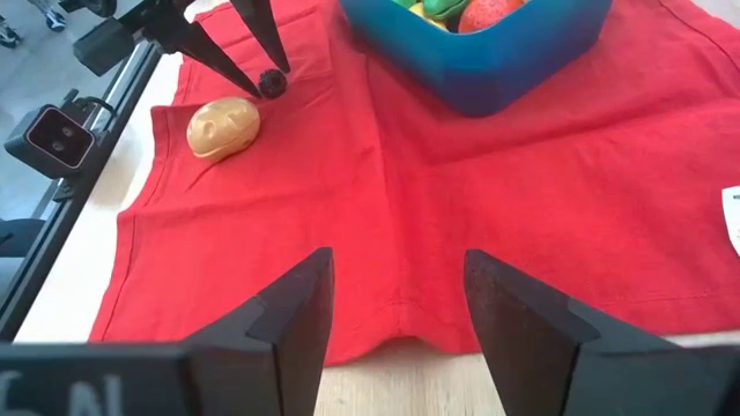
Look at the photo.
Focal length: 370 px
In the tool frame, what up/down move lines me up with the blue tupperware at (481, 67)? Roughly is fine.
For the arm to point straight at the blue tupperware at (481, 67), its up/down shift in the gripper's own frame is 2 inches up.
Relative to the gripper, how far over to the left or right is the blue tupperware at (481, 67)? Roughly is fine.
Looks like 2 inches to the right.
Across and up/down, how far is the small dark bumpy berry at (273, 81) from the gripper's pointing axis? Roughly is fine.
It's 4 inches to the left and 2 inches up.
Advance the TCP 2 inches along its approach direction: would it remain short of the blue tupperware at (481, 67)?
Yes
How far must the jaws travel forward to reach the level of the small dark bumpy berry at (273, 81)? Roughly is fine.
9 inches forward.
